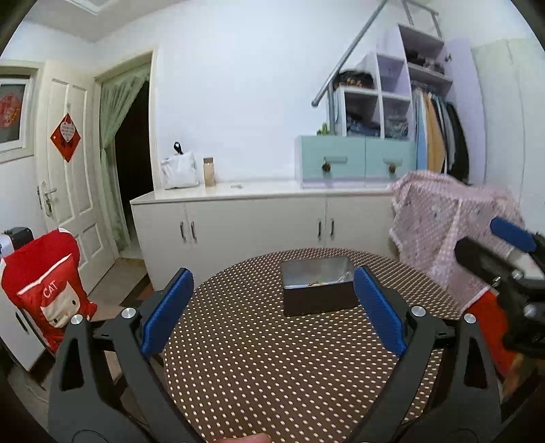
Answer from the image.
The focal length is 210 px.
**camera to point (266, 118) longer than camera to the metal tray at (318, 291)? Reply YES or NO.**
YES.

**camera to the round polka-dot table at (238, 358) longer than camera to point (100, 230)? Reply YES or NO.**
NO.

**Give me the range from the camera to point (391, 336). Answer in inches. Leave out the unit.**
2.6

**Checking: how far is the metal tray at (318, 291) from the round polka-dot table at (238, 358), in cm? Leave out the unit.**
16.9

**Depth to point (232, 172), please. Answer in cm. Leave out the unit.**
147.8

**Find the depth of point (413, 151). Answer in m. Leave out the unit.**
1.049

